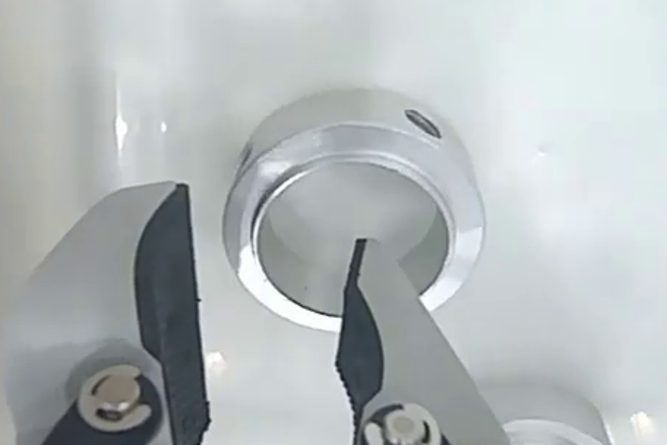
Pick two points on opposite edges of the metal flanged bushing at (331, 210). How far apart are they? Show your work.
Real size ≈ 4.8 cm
Edge pixels: (224, 233), (475, 180)
Size in pixels = √((475 - 224)² + (233 - 180)²) = 257 px
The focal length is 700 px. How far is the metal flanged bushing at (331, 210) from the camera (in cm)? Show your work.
Distance from the camera = focal length × real size / size in pixels = 700 × 4.8 / 257 = 13.1 cm
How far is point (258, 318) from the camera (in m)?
0.166
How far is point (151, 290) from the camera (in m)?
0.108
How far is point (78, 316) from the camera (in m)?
0.099
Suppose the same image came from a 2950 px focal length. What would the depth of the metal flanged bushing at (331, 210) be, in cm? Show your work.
Distance from the camera = focal length × real size / size in pixels = 2950 × 4.8 / 257 = 55.1 cm
